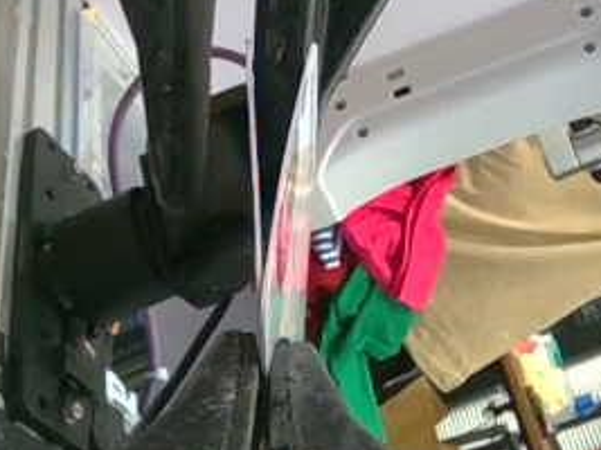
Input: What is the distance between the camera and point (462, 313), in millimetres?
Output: 1226 mm
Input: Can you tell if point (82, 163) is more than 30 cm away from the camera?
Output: yes
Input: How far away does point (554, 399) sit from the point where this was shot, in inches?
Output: 130.4 in
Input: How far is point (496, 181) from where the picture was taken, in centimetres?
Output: 116.8 cm
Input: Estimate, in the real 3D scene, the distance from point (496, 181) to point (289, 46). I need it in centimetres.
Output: 103.8 cm
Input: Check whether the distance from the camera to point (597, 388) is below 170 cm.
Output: no
